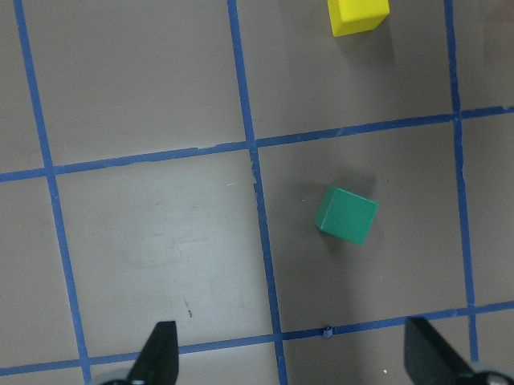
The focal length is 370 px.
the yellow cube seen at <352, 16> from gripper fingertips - 0.33 m
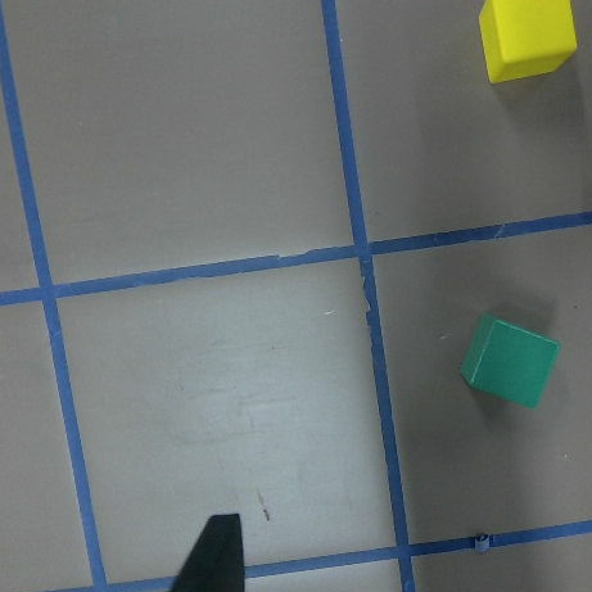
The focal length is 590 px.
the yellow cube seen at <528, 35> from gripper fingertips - 0.34 m
